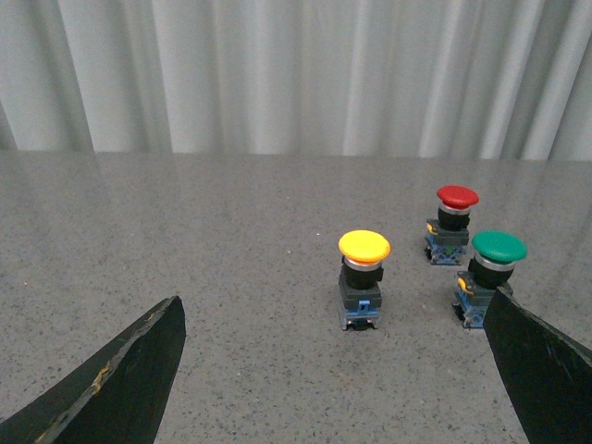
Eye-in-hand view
<question>Determine if the green-capped button at pixel (500, 247) is positioned left of the end effector.
a. No
b. Yes</question>
<answer>a</answer>
<question>Would the tool's pointing direction hit within 4 centimetres of the yellow button at pixel (361, 245)?
a. Yes
b. No</question>
<answer>b</answer>
<question>fingertips to the red-capped button at pixel (459, 198) under 20 centimetres?
a. Yes
b. No</question>
<answer>b</answer>
<question>Is the gripper going to be short of the yellow button at pixel (361, 245) even after moving 11 centimetres in the direction it points?
a. Yes
b. No</question>
<answer>a</answer>
<question>How much approach distance remains between the fingertips and the green-capped button at pixel (500, 247)?
a. 8.0 centimetres
b. 14.8 centimetres
c. 50.5 centimetres
d. 27.4 centimetres</question>
<answer>b</answer>
